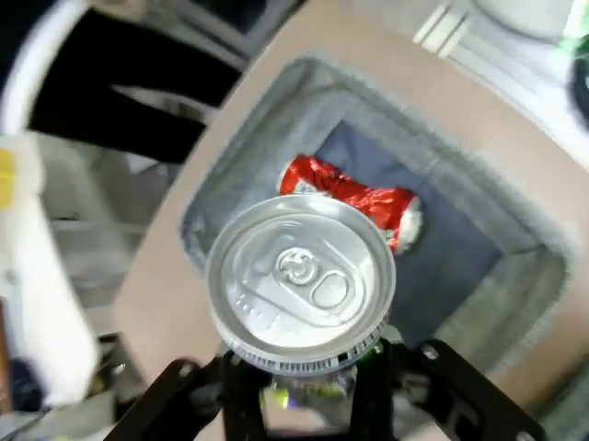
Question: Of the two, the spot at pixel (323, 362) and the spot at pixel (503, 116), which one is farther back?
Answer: the spot at pixel (503, 116)

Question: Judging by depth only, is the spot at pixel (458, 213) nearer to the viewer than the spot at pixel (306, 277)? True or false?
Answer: false

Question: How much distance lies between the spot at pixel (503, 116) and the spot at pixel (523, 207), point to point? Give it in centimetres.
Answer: 12.1 cm

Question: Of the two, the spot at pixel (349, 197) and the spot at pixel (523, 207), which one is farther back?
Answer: the spot at pixel (349, 197)

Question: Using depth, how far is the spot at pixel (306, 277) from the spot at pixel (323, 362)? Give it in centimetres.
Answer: 2.5 cm

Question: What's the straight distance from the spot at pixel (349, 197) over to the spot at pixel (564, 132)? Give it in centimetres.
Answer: 32.3 cm

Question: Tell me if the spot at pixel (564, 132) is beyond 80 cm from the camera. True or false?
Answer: false

